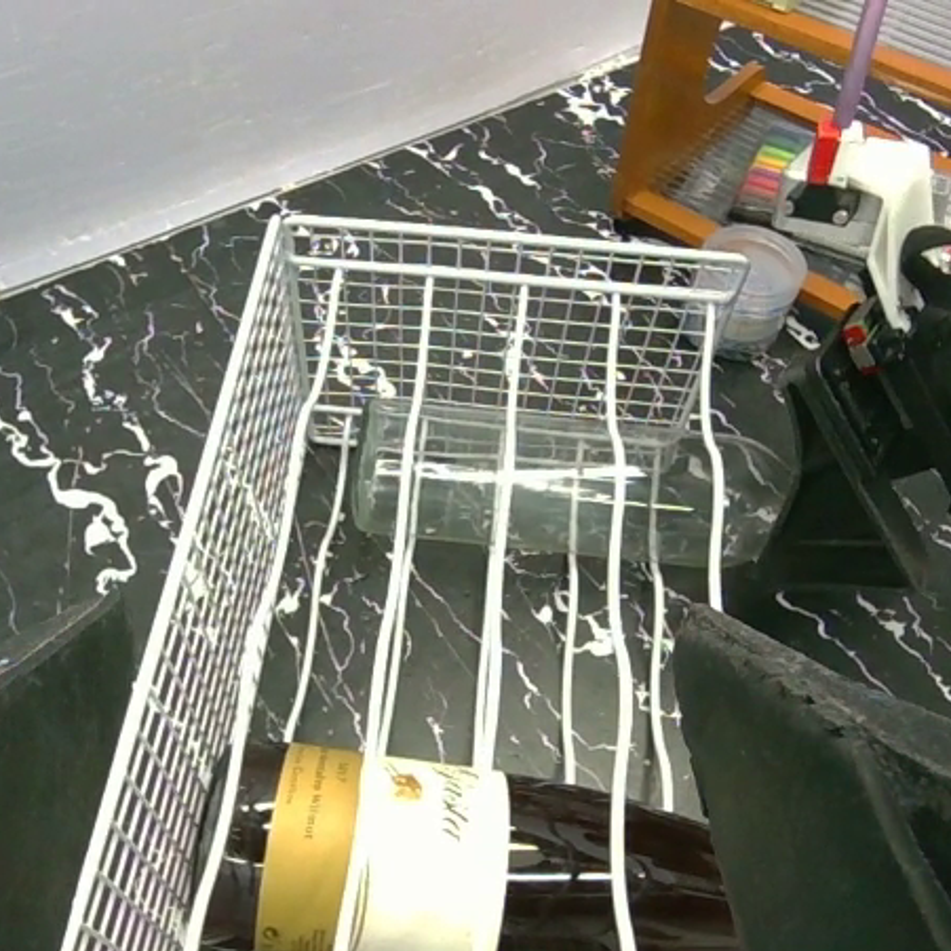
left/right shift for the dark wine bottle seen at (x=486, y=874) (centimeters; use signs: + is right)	3
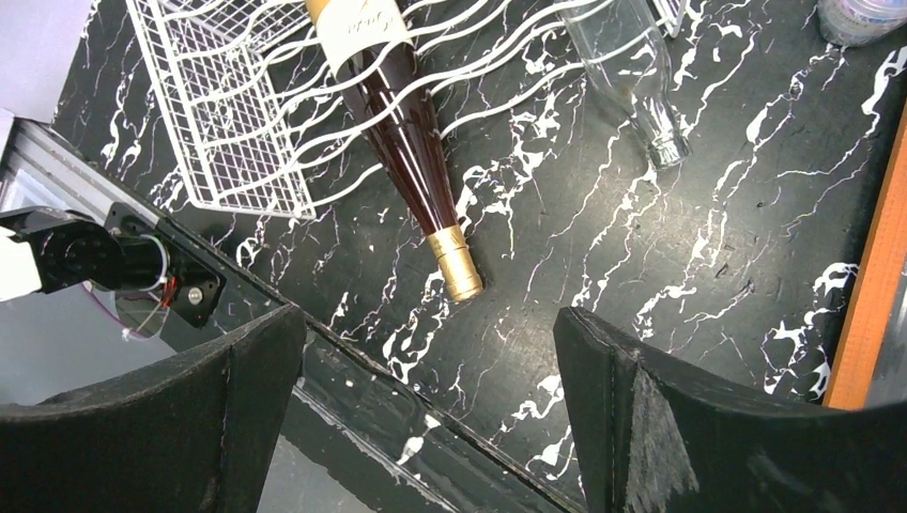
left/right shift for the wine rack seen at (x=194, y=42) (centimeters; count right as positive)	-22
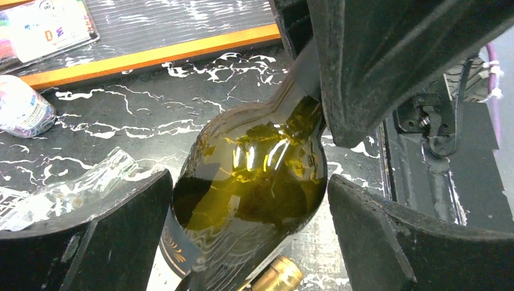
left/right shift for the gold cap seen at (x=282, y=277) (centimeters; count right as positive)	3
